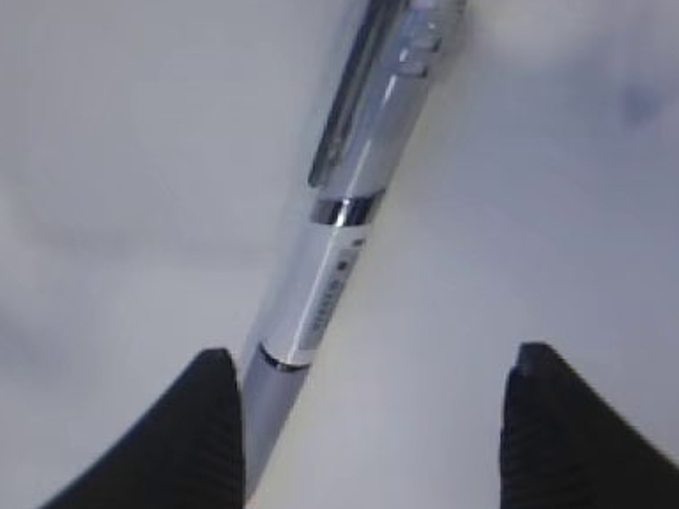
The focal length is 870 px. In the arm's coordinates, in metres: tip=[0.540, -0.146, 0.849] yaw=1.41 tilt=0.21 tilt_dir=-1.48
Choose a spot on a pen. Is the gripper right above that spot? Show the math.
Pen: at (363, 170)
Going straight down, the gripper lands at: (417, 195)
Error right in the picture: about -0.009 m
Error up in the picture: about 0.008 m
Picture right, in the arm's axes = (cos(yaw), sin(yaw)) = (cos(1.41), sin(1.41)) = (0.160, 0.987)
Picture up, in the arm's axes = (-sin(yaw), cos(yaw)) = (-0.987, 0.160)
Move = error right * picture right + error up * picture up = -0.009 * (0.160, 0.987) + 0.008 * (-0.987, 0.160) = (-0.009, -0.008) m
Goal = tip + move = (0.540, -0.146) + (-0.009, -0.008) = (0.531, -0.154) m
Length of the move = sqrt((-0.009)^2 + (-0.008)^2) = 0.012 m
Lined up (within 0.02 m)? 0.012 < 0.02, so yes
